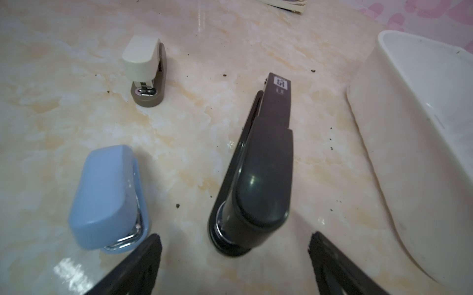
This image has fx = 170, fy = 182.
Operator: Would `dist(the cream stapler at (143,61)) > dist(the black stapler at (263,166))` evaluate to true, with dist measured from the camera? Answer in JSON.
Robot: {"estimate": "yes"}
Operator: Gripper's trailing side when heading for the cream stapler at (143,61), camera view: left or right? Answer in JSON.
Robot: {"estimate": "right"}
Operator: After a top-bottom mirror of this image, would the blue stapler at (107,194) sit in the left or right half? Answer in JSON.
Robot: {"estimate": "left"}
Operator: If I tell a helper to swap the black stapler at (263,166) with the blue stapler at (107,194), in which direction would they carry the black stapler at (263,166) across the image, right or left? Answer in JSON.
Robot: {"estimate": "left"}
Operator: Shifting the black stapler at (263,166) which way, right or left in the camera view, would widen the horizontal gap between it and the cream stapler at (143,61)? Answer in JSON.
Robot: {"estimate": "right"}
